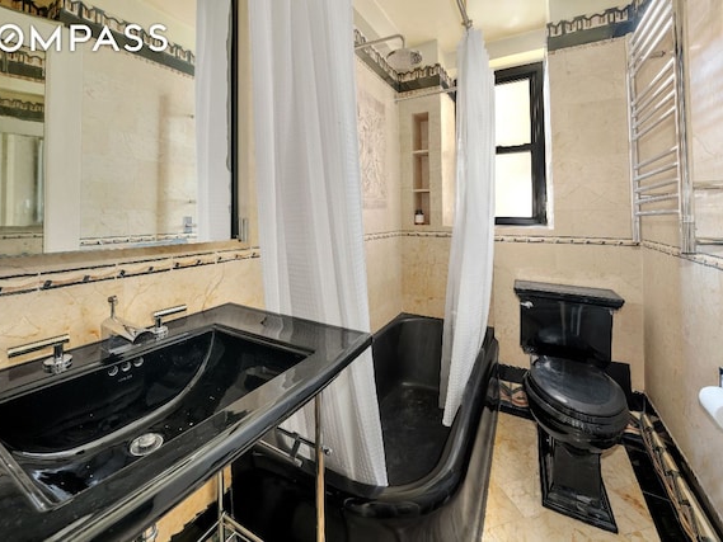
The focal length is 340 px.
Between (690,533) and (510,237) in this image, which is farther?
(510,237)

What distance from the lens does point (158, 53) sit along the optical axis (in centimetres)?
99

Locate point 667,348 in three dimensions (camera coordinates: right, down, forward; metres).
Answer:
(1.42, 0.36, 1.64)

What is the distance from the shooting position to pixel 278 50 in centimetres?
100

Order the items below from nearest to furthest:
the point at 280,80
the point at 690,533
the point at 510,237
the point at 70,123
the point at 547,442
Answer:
1. the point at 70,123
2. the point at 280,80
3. the point at 690,533
4. the point at 547,442
5. the point at 510,237

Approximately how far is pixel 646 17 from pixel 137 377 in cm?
245

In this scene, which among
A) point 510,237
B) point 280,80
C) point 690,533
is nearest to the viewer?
point 280,80

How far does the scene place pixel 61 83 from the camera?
0.78m

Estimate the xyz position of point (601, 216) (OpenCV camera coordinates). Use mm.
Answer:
(1376, -313, 2018)

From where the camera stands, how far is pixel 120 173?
90 cm

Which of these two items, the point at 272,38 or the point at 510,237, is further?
the point at 510,237

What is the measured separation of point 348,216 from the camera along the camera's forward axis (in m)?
0.96

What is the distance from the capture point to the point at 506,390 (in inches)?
90.3

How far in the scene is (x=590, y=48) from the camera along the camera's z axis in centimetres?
199

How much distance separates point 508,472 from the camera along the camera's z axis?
1734mm

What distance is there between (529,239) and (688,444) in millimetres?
1221

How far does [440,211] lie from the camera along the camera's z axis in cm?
248

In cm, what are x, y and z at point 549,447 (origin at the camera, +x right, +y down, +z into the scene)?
(95, 90, 177)

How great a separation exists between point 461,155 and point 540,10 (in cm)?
111

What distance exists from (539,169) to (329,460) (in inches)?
91.0

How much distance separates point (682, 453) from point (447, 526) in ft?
3.67

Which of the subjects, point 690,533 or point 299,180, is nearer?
point 299,180

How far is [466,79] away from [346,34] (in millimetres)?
1087
